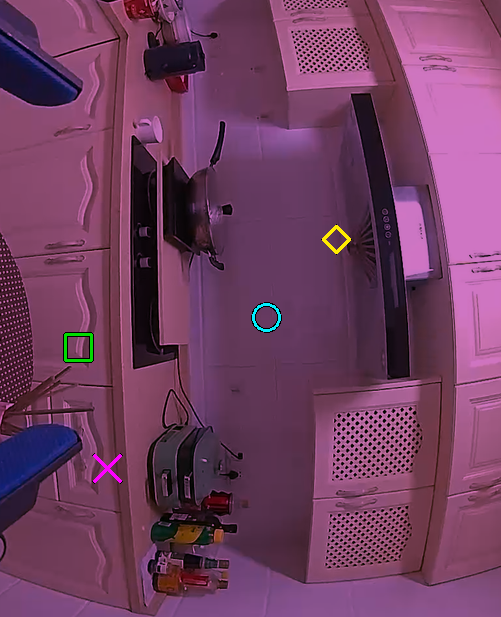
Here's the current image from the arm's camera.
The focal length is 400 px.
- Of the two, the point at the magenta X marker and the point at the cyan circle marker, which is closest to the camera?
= point at the magenta X marker
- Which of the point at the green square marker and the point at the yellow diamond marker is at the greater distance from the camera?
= point at the yellow diamond marker
